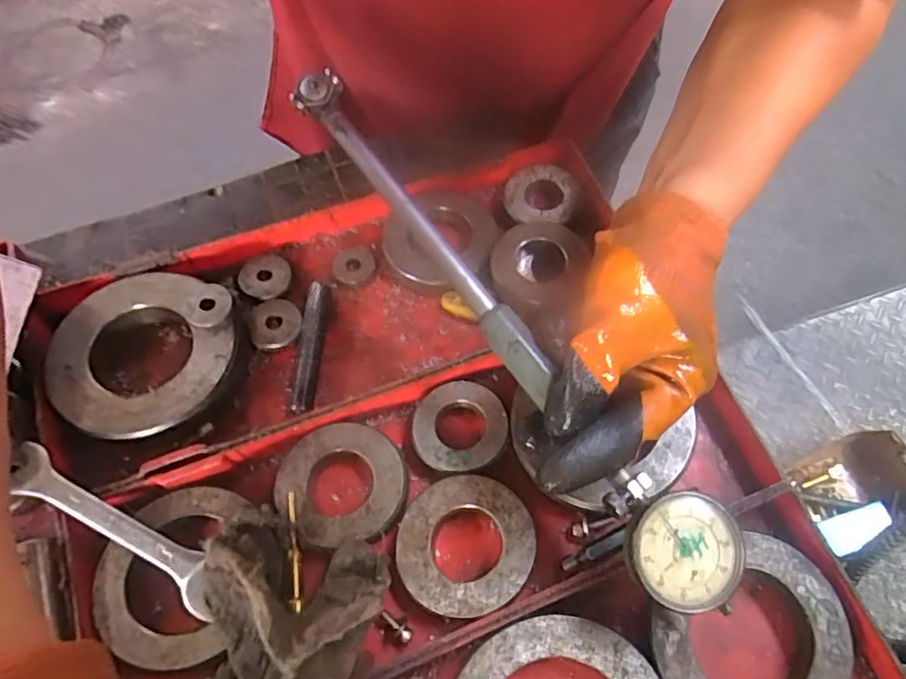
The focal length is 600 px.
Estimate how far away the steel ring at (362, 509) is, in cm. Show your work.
Opposite edges: (273, 488), (408, 487)
True size ≈ 8.1 cm
Apparent size = √((408 − 273)² + (488 − 487)²) = 135 px
Depth = focal length × true size / apparent size = 600 × 8.1 / 135 = 36.0 cm
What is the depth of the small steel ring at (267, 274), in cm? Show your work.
Opposite edges: (236, 277), (292, 277)
True size ≈ 3.9 cm
Apparent size = 292 − 236 = 56 px
Depth = focal length × true size / apparent size = 600 × 3.9 / 56 = 41.8 cm
